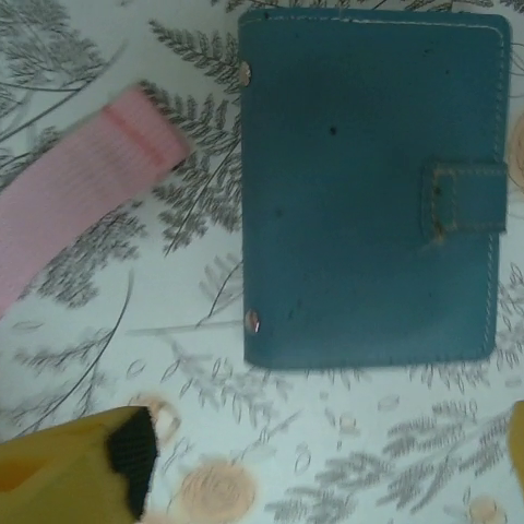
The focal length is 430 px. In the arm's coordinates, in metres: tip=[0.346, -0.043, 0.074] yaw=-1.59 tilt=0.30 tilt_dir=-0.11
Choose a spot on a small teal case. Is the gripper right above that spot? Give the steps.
Small teal case: at (371, 186)
Spot straight below the gripper: (325, 358)
Error right in the picture ≈ 0.015 m
Error up in the picture ≈ 0.052 m
Picture right, in the arm's axes = (cos(yaw), sin(yaw)) = (cos(-1.59), sin(-1.59)) = (-0.019, -1.000)
Picture up, in the arm's axes = (-sin(yaw), cos(yaw)) = (1.000, -0.019)
Move = error right · picture right + error up · picture up = 0.015 · (-0.019, -1.000) + 0.052 · (1.000, -0.019) = (0.052, -0.016) m
New position = tip + move = (0.346, -0.043) + (0.052, -0.016) = (0.398, -0.059) m
Length of the move = √(0.052² + (-0.016)²) = 0.054 m
Lined up (within 0.02 m)? 0.054 ≥ 0.02, so no
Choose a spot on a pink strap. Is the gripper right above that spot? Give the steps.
Pink strap: at (72, 209)
Spot straight below the gripper: (325, 358)
Error right in the picture ≈ -0.080 m
Error up in the picture ≈ 0.047 m
Picture right, in the arm's axes = (cos(yaw), sin(yaw)) = (cos(-1.59), sin(-1.59)) = (-0.019, -1.000)
Picture up, in the arm's axes = (-sin(yaw), cos(yaw)) = (1.000, -0.019)
Move = error right · picture right + error up · picture up = -0.080 · (-0.019, -1.000) + 0.047 · (1.000, -0.019) = (0.049, 0.079) m
New position = tip + move = (0.346, -0.043) + (0.049, 0.079) = (0.395, 0.036) m
Length of the move = √(0.049² + 0.079²) = 0.093 m
Lined up (within 0.02 m)? 0.093 ≥ 0.02, so no
